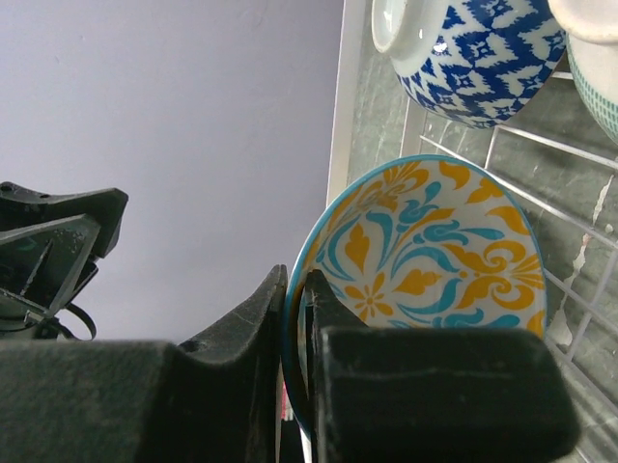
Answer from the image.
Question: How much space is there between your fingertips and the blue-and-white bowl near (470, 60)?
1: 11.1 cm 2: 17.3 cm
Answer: 1

